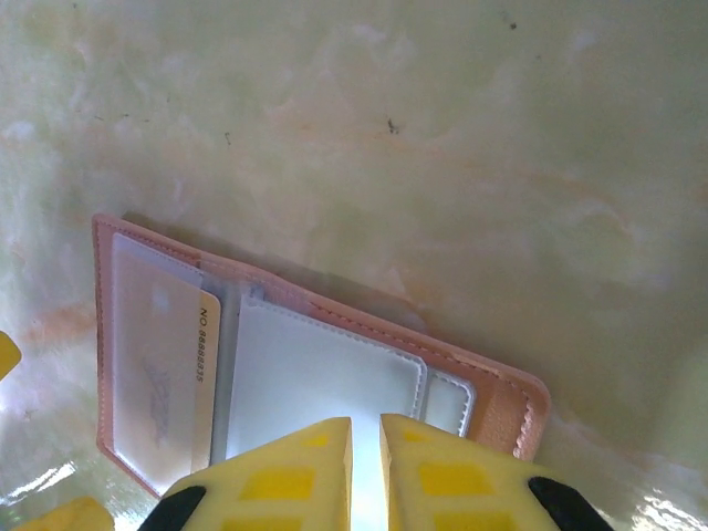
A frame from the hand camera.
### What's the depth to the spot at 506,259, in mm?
89 mm.

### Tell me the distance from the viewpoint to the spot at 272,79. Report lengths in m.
0.113 m.

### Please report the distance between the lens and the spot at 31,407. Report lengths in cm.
23.3 cm.

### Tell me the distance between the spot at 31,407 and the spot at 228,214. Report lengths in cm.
19.7 cm.

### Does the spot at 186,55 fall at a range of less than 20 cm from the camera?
Yes.

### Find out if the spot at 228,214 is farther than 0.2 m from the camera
No.

